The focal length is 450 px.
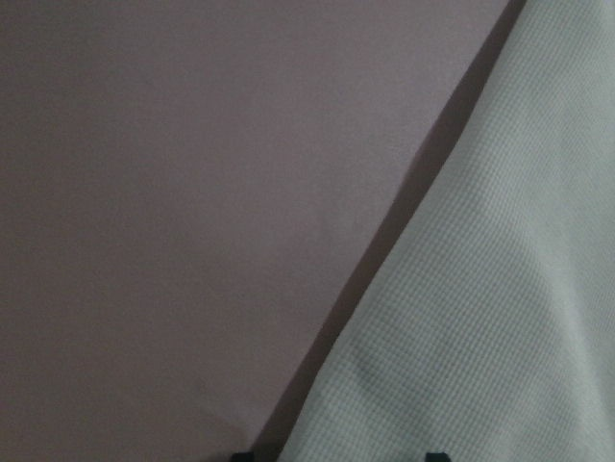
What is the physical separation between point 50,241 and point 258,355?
2.87 inches

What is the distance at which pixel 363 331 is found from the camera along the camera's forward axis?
161 mm

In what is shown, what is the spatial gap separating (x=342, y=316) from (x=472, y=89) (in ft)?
0.357

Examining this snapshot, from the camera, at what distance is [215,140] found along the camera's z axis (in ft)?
0.484

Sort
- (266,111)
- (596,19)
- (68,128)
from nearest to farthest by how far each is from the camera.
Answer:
1. (68,128)
2. (266,111)
3. (596,19)

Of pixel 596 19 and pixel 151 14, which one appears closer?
pixel 151 14

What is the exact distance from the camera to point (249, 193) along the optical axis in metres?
0.151

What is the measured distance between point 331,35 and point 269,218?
0.235ft

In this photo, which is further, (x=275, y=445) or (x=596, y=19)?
(x=596, y=19)

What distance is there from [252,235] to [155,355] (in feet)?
0.159

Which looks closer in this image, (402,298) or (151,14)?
(151,14)

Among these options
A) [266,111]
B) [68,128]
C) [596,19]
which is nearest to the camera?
[68,128]

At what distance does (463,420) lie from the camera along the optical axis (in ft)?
0.549

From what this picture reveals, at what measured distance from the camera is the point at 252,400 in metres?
0.149

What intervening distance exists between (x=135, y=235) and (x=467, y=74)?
0.145m

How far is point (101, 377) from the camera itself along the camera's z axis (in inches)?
5.22

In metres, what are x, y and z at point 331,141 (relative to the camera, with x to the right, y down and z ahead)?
(0.008, -0.033, 0.162)

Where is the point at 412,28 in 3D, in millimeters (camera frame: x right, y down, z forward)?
(42, -81, 177)

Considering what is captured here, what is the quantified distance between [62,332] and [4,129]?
2.37 inches

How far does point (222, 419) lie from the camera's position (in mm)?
145

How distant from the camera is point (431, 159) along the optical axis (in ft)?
0.585

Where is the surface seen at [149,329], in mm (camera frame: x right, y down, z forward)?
(-49, 30, 138)

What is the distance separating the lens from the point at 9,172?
0.413 ft
